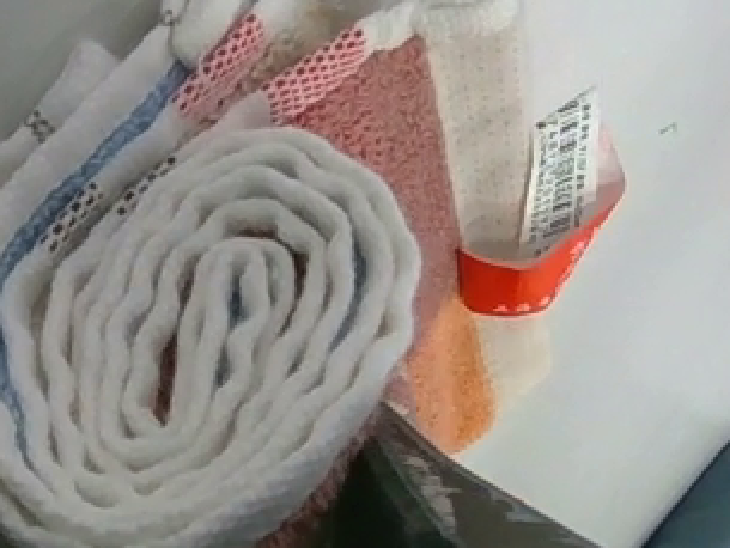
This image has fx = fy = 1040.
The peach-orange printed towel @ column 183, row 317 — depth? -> 11.4 centimetres
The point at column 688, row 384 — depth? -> 45.1 centimetres
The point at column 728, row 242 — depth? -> 39.0 centimetres
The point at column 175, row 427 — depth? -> 10.8 centimetres
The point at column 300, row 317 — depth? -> 11.4 centimetres
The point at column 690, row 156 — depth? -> 31.4 centimetres
